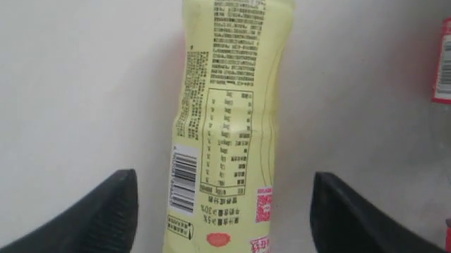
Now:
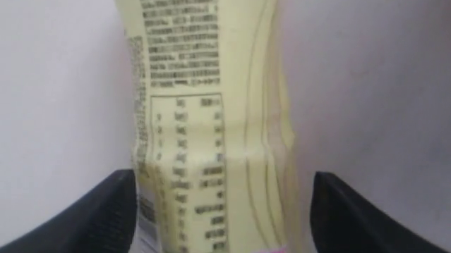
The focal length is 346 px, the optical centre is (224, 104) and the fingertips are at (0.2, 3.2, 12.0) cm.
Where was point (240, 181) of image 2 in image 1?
[256, 144]
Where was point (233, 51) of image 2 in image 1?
[262, 69]
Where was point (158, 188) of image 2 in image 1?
[205, 145]
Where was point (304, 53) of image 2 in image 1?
[296, 80]
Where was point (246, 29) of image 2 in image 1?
[270, 57]
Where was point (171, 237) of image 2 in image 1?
[213, 175]
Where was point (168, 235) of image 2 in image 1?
[208, 175]
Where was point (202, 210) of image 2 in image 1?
[234, 159]
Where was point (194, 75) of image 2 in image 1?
[239, 79]
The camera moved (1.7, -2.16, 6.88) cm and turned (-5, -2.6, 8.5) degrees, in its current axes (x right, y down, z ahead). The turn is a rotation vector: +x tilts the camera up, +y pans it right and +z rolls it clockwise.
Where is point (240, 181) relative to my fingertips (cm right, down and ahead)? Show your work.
In image 1: (256, 144)
Lens distortion: small
With the camera's turn undone = (256, 144) rotated by (5, 2.6, -8.5) degrees = (275, 108)
Parallax in y = 108 - 181 = -73 px
Pixels from centre = 108 - 104 = 4 px
Depth = (focal length * move down - pixels from centre * move ahead) / parallax = (346 * (-2.16) - 4 * 6.88) / (-73) = (-747.36 - 27.52) / (-73) = -774.88 / (-73) = 10.6 cm
Right of the camera = (x - centre x) * depth / focal length = (240 - 224) * 10.6 / 346 = 0.5 cm
Down from the camera = (y - centre y) * depth / focal length = (181 - 104) * 10.6 / 346 = 2.4 cm
Offset = (right, down, depth) - fingertips = (0.5, 2.4, 10.6) - (0.2, 3.2, 12.0) = (0.3, -0.8, -1.4) cm
Would closing now pinch that exact spot? maybe
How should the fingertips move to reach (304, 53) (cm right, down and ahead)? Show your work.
In image 1: (296, 80)
Lens distortion: small, but the parallax is too slight for a reliable depth
Estimated depth ~ 15.3 cm
Right of the camera = (x - centre x) * depth / focal length = (304 - 224) * 15.3 / 346 = 3.5 cm
Down from the camera = (y - centre y) * depth / focal length = (53 - 104) * 15.3 / 346 = -2.3 cm
Offset = (right, down, depth) - fingertips = (3.5, -2.3, 15.3) - (0.2, 3.2, 12.0) = (3.3, -5.5, 3.3) cm
Would closing now pinch that exact spot? no
